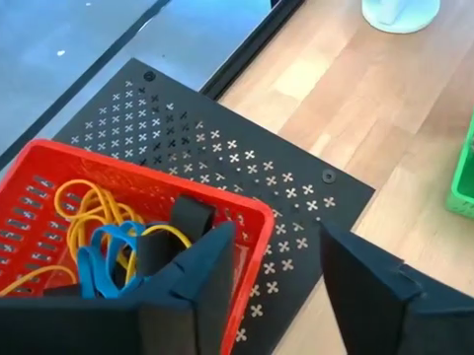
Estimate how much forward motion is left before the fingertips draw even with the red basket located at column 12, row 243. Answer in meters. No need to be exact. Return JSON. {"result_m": 0.06}
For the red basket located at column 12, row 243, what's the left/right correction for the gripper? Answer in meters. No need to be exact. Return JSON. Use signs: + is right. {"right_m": -0.15}
